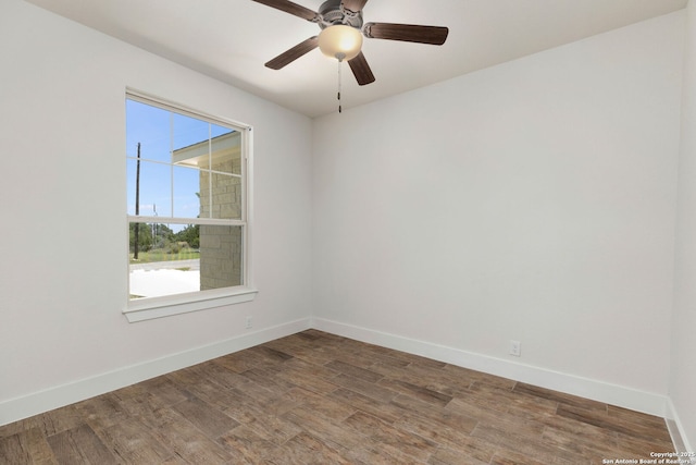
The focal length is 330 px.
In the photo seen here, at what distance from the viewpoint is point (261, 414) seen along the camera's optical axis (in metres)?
2.21

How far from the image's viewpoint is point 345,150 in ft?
12.8

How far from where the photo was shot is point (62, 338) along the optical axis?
2273 mm

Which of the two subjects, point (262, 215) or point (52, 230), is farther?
point (262, 215)

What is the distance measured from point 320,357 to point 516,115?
2826mm

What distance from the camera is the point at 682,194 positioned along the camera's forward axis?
202 centimetres

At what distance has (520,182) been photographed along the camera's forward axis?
8.96 ft

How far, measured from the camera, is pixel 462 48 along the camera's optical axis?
2586 millimetres

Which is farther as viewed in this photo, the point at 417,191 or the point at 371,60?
the point at 417,191

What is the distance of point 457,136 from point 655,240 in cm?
166

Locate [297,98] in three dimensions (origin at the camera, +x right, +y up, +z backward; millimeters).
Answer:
(-557, 1474, -3600)

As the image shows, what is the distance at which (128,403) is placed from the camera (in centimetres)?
232

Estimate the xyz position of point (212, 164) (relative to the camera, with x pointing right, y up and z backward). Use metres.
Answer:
(-1.37, 0.68, -3.31)

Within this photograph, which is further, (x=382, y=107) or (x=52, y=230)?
(x=382, y=107)

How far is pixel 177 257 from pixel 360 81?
2.26 metres

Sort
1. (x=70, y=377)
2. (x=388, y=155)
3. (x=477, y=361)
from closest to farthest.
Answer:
1. (x=70, y=377)
2. (x=477, y=361)
3. (x=388, y=155)

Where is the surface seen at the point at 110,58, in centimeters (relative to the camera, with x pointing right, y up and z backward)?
(-181, 133, -249)

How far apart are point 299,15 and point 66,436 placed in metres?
2.82

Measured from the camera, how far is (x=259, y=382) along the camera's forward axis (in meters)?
2.68

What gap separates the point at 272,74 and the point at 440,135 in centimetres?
170

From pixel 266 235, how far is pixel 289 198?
0.56 m

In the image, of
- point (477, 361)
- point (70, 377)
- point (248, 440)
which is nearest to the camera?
point (248, 440)

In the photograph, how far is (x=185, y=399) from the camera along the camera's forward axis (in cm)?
240
